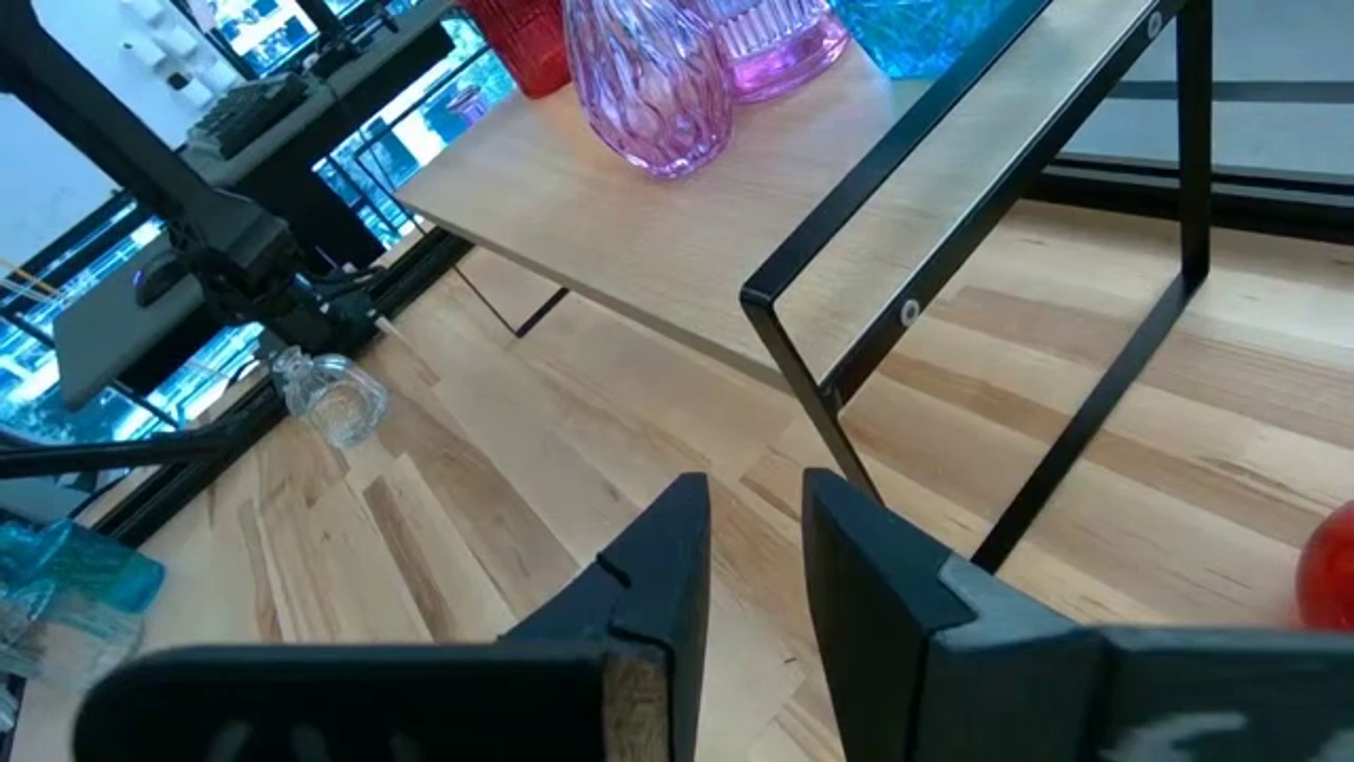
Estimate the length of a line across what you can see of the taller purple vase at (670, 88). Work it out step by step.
Real span ≈ 5.8 cm
Opposite edges: (578, 88), (728, 88)
Apparent span = 728 - 578 = 150 px
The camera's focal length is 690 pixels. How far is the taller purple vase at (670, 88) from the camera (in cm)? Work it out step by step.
Depth = focal length × real span / apparent span = 690 × 5.8 / 150 = 26.7 cm
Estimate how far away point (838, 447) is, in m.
0.186
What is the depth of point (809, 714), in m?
0.267
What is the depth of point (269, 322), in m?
0.630
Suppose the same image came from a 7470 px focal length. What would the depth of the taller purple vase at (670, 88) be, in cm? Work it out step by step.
Depth = focal length × real span / apparent span = 7470 × 5.8 / 150 = 288.8 cm
